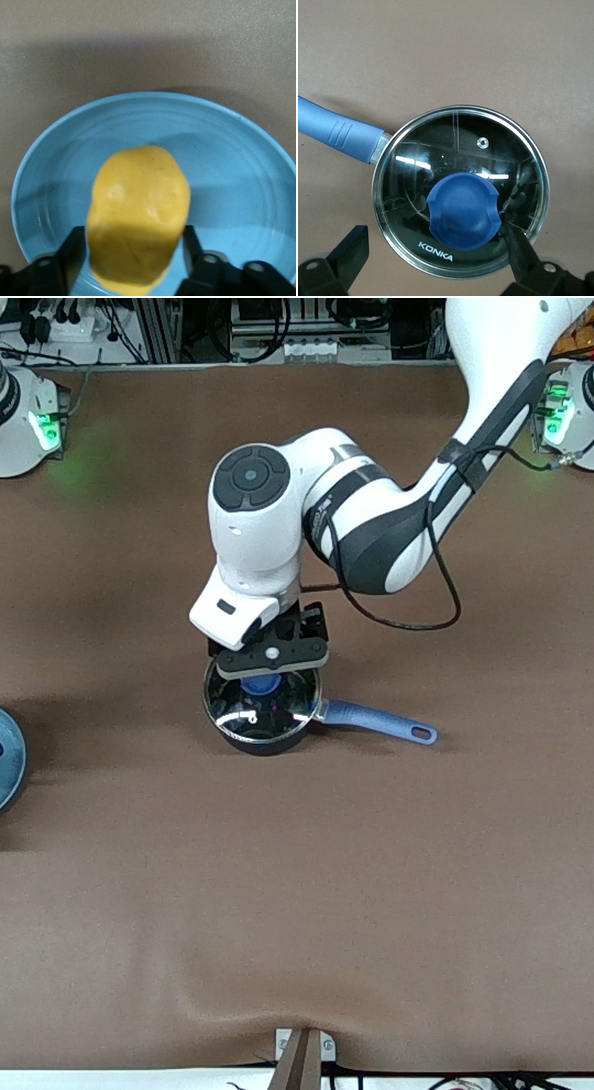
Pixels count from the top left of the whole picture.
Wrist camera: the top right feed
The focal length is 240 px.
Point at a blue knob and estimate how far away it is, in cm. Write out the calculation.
Location: (461, 209)
Opposite edges: (460, 172), (467, 250)
Apparent span = sqrt((467 - 460)^2 + (250 - 172)^2) = 78 px
Real span: about 5.7 cm
Distance = focal length * real span / apparent span = 240 * 5.7 / 78 = 17.5 cm
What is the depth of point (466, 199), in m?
0.18
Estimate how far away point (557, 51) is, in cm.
30.2
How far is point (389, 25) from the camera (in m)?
0.30
